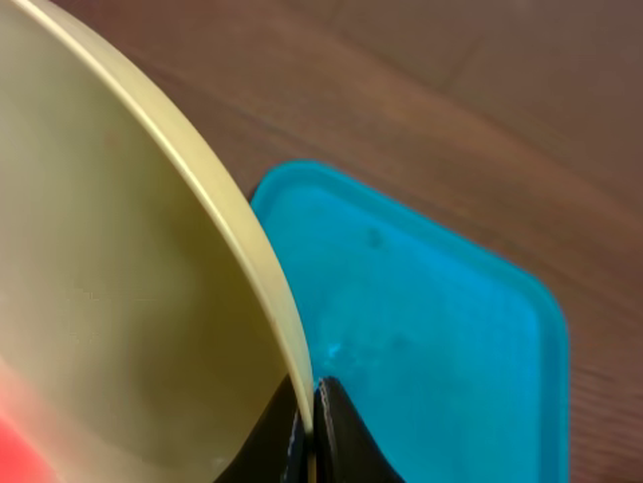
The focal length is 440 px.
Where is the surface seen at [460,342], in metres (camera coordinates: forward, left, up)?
(0.357, -0.113, -0.082)

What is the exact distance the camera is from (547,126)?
50.1cm

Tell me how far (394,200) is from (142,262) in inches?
12.42

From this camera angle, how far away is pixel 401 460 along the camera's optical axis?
0.30 metres

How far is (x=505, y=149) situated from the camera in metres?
0.50

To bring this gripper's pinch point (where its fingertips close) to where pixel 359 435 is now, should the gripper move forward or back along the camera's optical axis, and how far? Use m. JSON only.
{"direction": "back", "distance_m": 0.029}

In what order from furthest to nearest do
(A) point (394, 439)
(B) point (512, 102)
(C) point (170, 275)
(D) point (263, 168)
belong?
1. (B) point (512, 102)
2. (D) point (263, 168)
3. (A) point (394, 439)
4. (C) point (170, 275)

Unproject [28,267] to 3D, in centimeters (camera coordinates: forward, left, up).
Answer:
(12.0, 8.3, -0.7)

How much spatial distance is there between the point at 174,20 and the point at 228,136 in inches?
4.98

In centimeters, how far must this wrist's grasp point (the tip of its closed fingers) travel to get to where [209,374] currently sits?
3.0

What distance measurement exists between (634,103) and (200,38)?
1.445 feet

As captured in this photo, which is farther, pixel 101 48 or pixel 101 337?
pixel 101 337

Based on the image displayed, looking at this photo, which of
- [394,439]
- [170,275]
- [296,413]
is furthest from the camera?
[394,439]

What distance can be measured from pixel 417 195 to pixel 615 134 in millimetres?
260

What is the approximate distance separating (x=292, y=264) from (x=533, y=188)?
0.32m

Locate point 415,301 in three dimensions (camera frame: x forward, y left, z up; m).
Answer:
(0.356, -0.077, -0.048)

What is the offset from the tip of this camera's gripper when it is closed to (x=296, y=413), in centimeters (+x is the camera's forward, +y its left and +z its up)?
(-2.1, 0.1, 0.5)

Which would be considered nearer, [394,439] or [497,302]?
[394,439]

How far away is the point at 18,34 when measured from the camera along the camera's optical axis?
0.08 m

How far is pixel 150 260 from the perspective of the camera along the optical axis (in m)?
0.10

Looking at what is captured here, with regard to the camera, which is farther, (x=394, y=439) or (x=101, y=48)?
(x=394, y=439)

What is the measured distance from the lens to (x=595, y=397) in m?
0.40

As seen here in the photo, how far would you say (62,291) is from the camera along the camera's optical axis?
4.70 inches

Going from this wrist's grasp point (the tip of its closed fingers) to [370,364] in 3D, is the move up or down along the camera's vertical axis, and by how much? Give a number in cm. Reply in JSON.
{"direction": "down", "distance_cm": 5.5}

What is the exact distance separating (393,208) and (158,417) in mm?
280

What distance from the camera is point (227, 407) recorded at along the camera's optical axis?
0.11 meters

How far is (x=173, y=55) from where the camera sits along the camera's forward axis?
14.36 inches
